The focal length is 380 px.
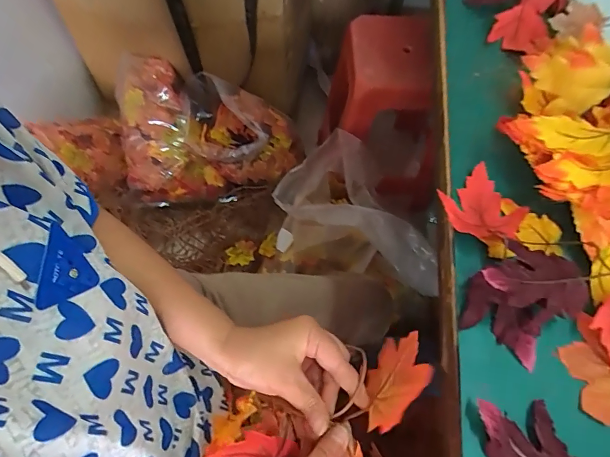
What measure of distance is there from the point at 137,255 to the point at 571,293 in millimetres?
403

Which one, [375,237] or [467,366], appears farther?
[375,237]

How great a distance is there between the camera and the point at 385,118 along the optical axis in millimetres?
1434

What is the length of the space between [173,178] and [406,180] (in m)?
0.719

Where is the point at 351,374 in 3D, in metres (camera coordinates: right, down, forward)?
(0.040, 0.126, 0.324)

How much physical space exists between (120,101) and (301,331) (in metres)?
1.014

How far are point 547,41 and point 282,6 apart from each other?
2.223 feet

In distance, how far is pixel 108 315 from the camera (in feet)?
0.904

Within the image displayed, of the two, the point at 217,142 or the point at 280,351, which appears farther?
the point at 217,142

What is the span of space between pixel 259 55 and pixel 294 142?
0.263 meters

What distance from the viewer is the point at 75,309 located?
0.253m

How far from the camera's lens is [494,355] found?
1.103 feet

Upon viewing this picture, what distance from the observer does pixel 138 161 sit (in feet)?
3.594

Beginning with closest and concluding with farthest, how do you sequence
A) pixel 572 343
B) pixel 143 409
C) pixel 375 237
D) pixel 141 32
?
pixel 143 409, pixel 572 343, pixel 375 237, pixel 141 32

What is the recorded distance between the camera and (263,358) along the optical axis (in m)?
0.321

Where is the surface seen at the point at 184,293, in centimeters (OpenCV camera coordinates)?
(-11.6, 6.3, 36.4)

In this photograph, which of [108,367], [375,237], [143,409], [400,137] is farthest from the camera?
[400,137]

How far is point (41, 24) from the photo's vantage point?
1.099 meters

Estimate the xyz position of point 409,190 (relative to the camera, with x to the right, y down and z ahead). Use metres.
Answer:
(0.338, -0.123, 1.215)

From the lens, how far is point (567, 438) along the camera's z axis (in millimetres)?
305

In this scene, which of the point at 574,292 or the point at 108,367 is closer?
the point at 108,367

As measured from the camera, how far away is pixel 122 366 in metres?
0.279

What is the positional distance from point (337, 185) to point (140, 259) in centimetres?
76.5
